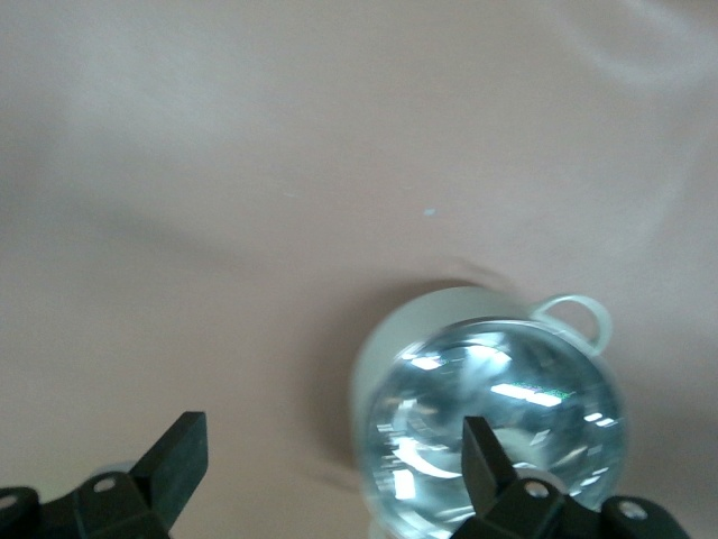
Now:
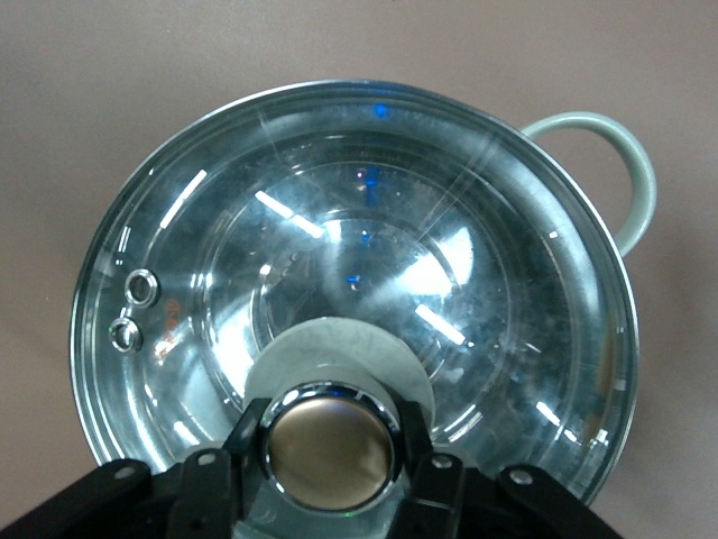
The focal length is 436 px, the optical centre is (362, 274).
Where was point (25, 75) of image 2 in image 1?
[227, 317]
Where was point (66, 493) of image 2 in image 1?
on the gripper
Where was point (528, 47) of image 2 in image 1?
[510, 217]
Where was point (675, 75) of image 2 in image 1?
[596, 207]
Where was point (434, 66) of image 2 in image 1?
[461, 243]
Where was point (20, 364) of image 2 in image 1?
[260, 482]
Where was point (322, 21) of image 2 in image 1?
[391, 238]
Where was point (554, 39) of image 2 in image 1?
[523, 209]
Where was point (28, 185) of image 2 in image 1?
[242, 377]
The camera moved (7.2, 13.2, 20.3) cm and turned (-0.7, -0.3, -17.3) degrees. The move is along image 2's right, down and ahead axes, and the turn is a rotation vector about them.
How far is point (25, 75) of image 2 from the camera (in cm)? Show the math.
Match in image 1: (227, 317)
Lens distortion: small
With the camera's turn undone = (227, 317) rotated by (0.7, 0.3, 17.3) degrees = (224, 270)
Disparity in x = 224 - 25 = 199 px
Pixels from centre = 224 - 362 = -138 px
Depth = (focal length · move right - pixels from centre · move ahead) / disparity = (436 · 7.2 - (-138) · 20.3) / 199 = (3139.2 - (-2801.4)) / 199 = 5940.6 / 199 = 29.9 cm
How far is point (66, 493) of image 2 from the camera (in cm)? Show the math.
Match in image 1: it moves with the camera, so can't triangulate
Depth by eye ≈ 9.9 cm
